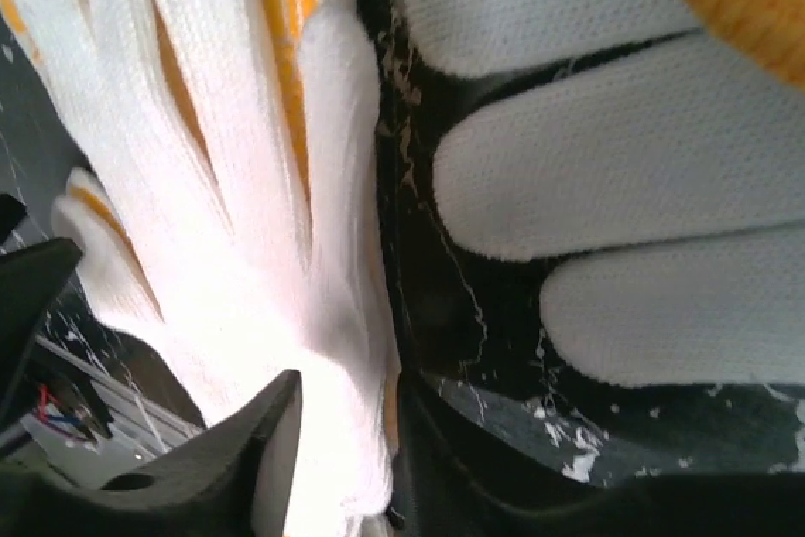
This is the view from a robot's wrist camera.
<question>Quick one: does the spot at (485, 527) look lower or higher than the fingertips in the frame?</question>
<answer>Lower.</answer>
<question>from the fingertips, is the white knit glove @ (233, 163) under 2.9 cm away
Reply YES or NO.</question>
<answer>NO.</answer>
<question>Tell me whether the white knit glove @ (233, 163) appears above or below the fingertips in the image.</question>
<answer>Above.</answer>
